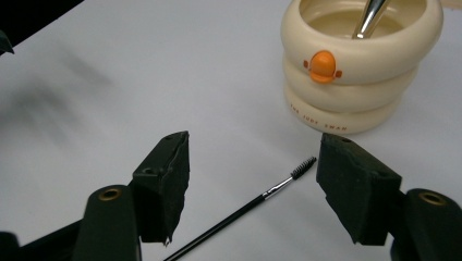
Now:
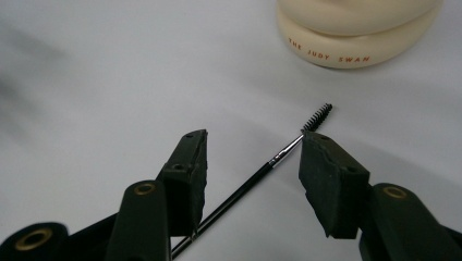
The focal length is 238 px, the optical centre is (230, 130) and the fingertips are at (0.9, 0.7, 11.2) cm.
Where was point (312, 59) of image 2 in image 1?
[305, 121]
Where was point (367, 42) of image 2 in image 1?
[345, 117]
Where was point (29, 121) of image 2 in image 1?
[70, 128]
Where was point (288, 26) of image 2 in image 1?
[292, 96]
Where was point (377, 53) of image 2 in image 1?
[352, 125]
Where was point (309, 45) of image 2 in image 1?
[305, 111]
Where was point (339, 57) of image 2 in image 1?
[325, 123]
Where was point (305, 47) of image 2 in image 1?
[302, 112]
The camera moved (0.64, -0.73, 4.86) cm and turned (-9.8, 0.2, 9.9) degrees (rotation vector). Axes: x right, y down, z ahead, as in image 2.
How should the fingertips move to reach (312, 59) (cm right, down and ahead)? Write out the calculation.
Same point in image 1: (305, 121)
Lens distortion: small
With the camera's turn undone = (305, 121) rotated by (9.8, -0.2, -9.9) degrees = (300, 67)
Parallax in x = 300 - 312 = -12 px
Pixels from centre = 300 - 230 = 70 px
Depth = (focal length * move right - pixels from centre * move ahead) / parallax = (238 * 0.64 - 70 * 4.86) / (-12) = (152.32 - 340.2) / (-12) = -187.88 / (-12) = 15.7 cm
Right of the camera = (x - centre x) * depth / focal length = (312 - 230) * 15.7 / 238 = 5.4 cm
Down from the camera = (y - centre y) * depth / focal length = (59 - 130) * 15.7 / 238 = -4.7 cm
From the fingertips = (right, down, depth) - fingertips = (5.4, -4.7, 15.7) - (0.9, 0.7, 11.2) = (4.5, -5.4, 4.5) cm
Would closing now pinch that exact spot? no
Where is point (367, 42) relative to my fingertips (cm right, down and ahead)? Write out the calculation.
Same point in image 1: (345, 117)
Lens distortion: small
With the camera's turn undone = (345, 117) rotated by (9.8, -0.2, -9.9) degrees = (340, 55)
Parallax in x = 340 - 367 = -27 px
Pixels from centre = 340 - 230 = 110 px
Depth = (focal length * move right - pixels from centre * move ahead) / parallax = (238 * 0.64 - 110 * 4.86) / (-27) = (152.32 - 534.6) / (-27) = -382.28 / (-27) = 14.2 cm
Right of the camera = (x - centre x) * depth / focal length = (367 - 230) * 14.2 / 238 = 8.2 cm
Down from the camera = (y - centre y) * depth / focal length = (42 - 130) * 14.2 / 238 = -5.3 cm
From the fingertips = (right, down, depth) - fingertips = (8.2, -5.3, 14.2) - (0.9, 0.7, 11.2) = (7.3, -6.0, 3.0) cm
Would closing now pinch that exact spot? no
